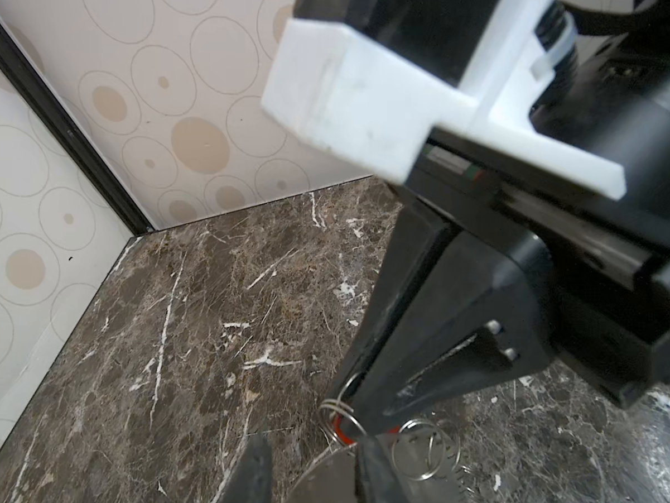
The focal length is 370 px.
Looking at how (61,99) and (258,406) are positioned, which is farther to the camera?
(61,99)

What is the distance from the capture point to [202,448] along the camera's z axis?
1.193ft

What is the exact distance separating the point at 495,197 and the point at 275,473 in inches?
11.91

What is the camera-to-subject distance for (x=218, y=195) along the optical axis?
71.6 centimetres

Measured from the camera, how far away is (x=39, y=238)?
0.568 meters

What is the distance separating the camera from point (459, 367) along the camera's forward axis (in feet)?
0.482

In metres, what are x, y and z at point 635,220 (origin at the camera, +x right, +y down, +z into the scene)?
(0.072, -0.007, 0.095)

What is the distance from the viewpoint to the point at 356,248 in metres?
0.484

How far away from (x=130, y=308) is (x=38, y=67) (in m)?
0.396

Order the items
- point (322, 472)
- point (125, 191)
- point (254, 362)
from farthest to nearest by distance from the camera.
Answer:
point (125, 191), point (254, 362), point (322, 472)

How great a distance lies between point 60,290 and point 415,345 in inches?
26.38

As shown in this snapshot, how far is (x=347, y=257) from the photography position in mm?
477

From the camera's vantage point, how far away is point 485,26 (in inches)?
2.80

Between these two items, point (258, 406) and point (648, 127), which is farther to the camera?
point (258, 406)

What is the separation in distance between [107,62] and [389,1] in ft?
2.176

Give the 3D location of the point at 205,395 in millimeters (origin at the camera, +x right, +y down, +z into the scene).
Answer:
(-144, 148, 404)

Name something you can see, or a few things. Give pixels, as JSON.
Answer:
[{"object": "red-orange key", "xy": [347, 442]}]

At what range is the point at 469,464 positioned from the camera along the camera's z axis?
29.0cm
